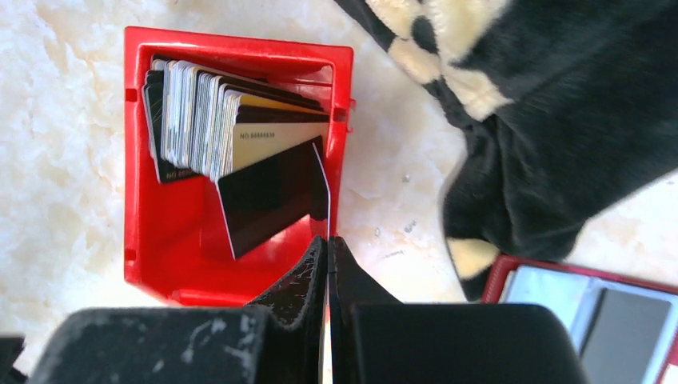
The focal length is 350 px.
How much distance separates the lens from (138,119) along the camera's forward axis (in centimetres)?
18.4

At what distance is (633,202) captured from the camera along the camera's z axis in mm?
259

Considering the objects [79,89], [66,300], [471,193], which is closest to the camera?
[471,193]

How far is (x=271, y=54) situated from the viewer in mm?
175

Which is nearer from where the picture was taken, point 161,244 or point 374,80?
point 161,244

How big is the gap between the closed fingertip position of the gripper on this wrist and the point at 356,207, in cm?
11.9

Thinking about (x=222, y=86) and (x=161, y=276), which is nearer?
(x=222, y=86)

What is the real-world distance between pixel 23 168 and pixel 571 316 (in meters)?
0.443

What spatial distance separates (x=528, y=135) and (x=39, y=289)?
37.7 centimetres

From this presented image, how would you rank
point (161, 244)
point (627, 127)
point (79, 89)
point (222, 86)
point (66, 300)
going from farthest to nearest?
point (66, 300) > point (79, 89) > point (161, 244) > point (222, 86) > point (627, 127)

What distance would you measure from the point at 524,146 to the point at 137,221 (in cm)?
21.1

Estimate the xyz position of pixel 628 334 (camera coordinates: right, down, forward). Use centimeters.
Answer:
(22.2, 10.8, 26.3)

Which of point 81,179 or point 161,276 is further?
point 81,179

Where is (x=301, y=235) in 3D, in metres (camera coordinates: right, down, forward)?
(-0.030, 0.032, 0.268)

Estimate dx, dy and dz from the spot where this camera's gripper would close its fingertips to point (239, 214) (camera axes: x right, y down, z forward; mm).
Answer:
(-52, -9, 46)

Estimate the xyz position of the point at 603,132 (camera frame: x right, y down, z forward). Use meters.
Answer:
(0.108, -0.025, 0.140)

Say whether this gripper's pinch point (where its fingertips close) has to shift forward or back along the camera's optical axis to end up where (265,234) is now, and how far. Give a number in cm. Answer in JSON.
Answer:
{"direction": "forward", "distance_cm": 6.5}

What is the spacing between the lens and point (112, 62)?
0.255 metres

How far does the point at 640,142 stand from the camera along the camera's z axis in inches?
5.53

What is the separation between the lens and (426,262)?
0.271 meters

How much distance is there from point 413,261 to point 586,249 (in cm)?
13.4

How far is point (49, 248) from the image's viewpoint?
0.280m

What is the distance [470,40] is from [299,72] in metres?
0.106

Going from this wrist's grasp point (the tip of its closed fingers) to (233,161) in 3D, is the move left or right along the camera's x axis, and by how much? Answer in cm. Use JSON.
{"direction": "left", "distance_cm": 5.3}

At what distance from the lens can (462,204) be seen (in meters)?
0.243

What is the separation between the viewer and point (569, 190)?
0.170 meters

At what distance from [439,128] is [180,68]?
0.575ft
